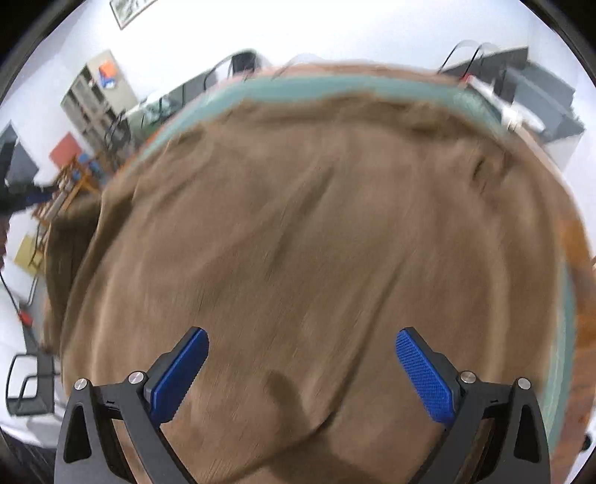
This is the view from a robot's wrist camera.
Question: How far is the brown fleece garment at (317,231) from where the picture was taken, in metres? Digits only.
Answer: 0.180

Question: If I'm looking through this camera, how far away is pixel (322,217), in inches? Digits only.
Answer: 7.2

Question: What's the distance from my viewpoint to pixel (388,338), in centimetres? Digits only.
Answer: 13.4

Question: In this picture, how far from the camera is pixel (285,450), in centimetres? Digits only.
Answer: 10.7

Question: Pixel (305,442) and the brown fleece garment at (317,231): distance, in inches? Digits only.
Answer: 6.0

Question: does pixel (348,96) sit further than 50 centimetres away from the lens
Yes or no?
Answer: No

